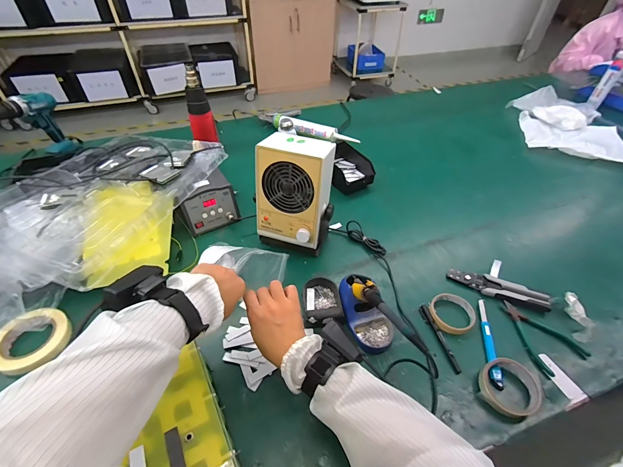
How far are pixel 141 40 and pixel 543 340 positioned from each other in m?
2.874

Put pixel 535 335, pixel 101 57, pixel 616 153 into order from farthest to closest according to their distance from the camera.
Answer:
pixel 101 57, pixel 616 153, pixel 535 335

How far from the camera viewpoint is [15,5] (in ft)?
6.158

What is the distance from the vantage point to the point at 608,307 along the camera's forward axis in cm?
64.4

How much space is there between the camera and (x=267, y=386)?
52.4cm

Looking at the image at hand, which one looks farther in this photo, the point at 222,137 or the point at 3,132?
the point at 3,132

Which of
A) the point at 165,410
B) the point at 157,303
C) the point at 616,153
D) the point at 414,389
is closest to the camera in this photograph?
the point at 157,303

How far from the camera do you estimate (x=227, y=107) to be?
2632 mm

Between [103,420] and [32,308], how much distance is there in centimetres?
46.9

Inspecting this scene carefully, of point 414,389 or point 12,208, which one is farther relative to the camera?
point 12,208

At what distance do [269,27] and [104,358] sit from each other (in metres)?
2.783

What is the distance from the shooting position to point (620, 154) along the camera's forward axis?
3.353ft

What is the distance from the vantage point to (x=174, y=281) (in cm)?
37.5

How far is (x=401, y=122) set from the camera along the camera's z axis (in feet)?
3.936

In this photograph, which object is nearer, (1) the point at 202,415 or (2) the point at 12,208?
(1) the point at 202,415

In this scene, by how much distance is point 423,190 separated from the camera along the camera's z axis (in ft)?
3.051

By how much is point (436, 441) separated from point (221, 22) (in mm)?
2825

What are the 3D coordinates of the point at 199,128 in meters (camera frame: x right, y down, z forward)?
(-0.331, -0.310, 0.933)

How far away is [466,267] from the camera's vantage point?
0.711 metres

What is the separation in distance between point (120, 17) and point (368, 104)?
2.004m

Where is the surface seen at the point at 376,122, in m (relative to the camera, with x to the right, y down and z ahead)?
(0.243, -0.417, 1.179)

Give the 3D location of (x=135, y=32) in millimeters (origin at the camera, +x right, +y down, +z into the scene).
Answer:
(-1241, -1415, 2214)

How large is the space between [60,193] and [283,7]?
2.371 m
